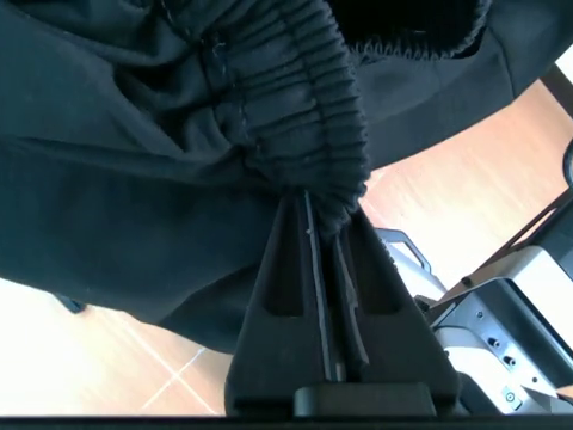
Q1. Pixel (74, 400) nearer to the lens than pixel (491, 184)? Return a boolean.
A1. True

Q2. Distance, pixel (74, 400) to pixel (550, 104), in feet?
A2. 6.1 feet.

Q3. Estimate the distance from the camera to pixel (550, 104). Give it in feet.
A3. 4.5 feet.

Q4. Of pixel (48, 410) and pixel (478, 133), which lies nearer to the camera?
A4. Pixel (48, 410).

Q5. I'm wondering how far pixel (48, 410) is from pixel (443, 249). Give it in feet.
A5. 4.3 feet.

